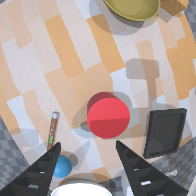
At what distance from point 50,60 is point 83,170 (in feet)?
0.706

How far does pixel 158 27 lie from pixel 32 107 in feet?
0.854

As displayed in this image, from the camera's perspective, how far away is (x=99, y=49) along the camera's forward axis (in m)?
0.188

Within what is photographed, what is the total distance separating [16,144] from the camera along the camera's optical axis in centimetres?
20.6

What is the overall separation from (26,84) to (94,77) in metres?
0.112

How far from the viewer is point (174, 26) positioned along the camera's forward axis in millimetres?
191

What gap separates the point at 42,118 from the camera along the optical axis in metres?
0.201

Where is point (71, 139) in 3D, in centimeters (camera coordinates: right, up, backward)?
(-4.6, -7.3, -21.3)

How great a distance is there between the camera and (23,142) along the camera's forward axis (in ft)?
0.678

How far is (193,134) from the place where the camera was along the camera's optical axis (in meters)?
0.243

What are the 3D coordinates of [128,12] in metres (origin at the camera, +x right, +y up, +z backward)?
(0.053, 0.140, -0.176)

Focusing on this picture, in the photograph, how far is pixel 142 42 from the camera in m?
0.192

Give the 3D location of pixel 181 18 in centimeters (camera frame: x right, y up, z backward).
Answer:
(17.4, 15.9, -18.8)

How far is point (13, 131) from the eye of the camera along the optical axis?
0.658ft

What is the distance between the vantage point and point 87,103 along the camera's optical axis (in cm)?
20.3
